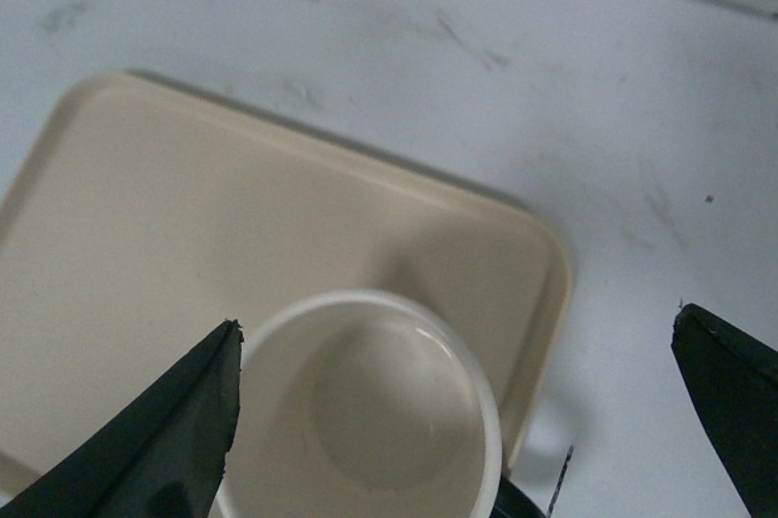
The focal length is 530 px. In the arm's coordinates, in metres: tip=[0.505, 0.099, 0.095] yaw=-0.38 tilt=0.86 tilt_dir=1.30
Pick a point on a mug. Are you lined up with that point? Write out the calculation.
Mug: at (369, 419)
Spot straight below the gripper: (445, 351)
Error right in the image ~ -0.039 m
Error up in the image ~ -0.026 m
Image right, in the arm's axes = (cos(yaw), sin(yaw)) = (cos(-0.38), sin(-0.38)) = (0.929, -0.371)
Image up, in the arm's axes = (-sin(yaw), cos(yaw)) = (0.371, 0.929)
Move = error right * image right + error up * image up = -0.039 * (0.929, -0.371) + (-0.026) * (0.371, 0.929) = (-0.046, -0.010) m
Goal = tip + move = (0.505, 0.099) + (-0.046, -0.010) = (0.459, 0.089) m
Distance to move = sqrt((-0.046)**2 + (-0.010)**2) = 0.047 m
Lined up (within 0.02 m)? 0.047 >= 0.02, so no
